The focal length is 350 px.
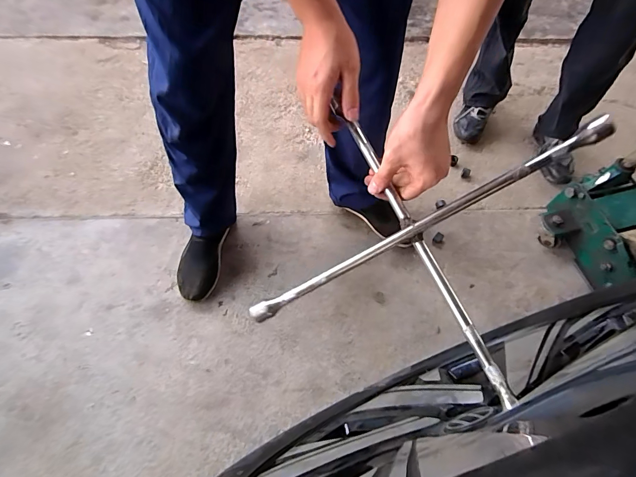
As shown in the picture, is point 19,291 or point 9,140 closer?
point 19,291

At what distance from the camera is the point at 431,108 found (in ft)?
1.315

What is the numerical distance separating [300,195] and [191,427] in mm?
650

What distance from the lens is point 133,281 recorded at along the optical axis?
2.933 feet

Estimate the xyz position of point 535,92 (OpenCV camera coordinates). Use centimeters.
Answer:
(79.5, -53.4, 129.1)

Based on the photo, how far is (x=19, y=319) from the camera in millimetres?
834

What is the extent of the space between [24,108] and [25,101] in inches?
1.37

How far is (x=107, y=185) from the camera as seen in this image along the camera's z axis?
103.3 centimetres

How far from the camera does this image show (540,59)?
1383 mm

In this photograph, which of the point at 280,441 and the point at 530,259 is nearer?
the point at 280,441

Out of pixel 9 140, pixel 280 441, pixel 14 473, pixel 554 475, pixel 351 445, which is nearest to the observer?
pixel 554 475

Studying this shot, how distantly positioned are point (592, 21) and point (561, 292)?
2.097 ft

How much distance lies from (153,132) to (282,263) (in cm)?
65.2

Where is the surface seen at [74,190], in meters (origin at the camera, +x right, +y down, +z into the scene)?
(-0.695, -0.139, 1.010)

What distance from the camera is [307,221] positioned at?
101.3cm

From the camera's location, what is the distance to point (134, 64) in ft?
4.400

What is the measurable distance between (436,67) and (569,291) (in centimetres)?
81.5

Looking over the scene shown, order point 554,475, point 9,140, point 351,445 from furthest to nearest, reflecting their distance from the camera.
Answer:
point 9,140 > point 351,445 > point 554,475

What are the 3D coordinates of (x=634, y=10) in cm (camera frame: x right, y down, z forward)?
(64.4, -46.4, 71.8)

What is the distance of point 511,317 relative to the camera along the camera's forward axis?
865 mm

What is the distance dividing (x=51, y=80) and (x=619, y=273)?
177.3 centimetres

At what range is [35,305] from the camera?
851mm

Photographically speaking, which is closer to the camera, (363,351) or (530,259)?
(363,351)
